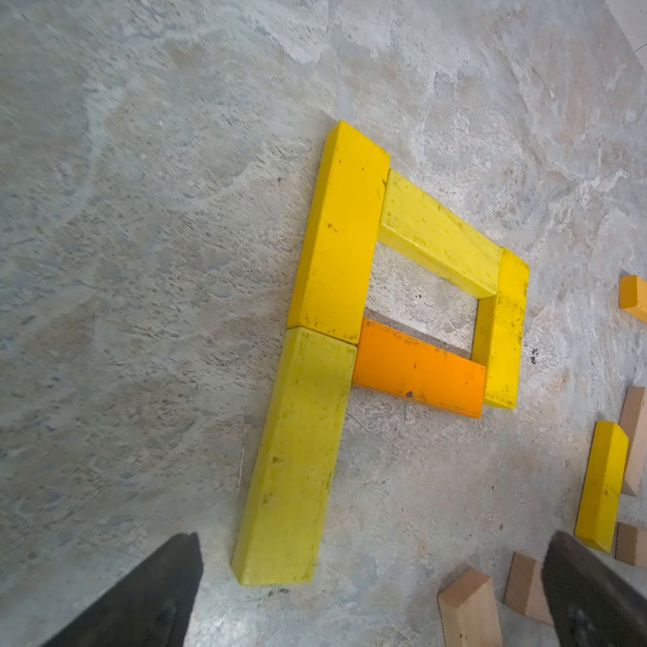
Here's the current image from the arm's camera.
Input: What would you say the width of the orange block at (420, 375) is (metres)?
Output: 0.027
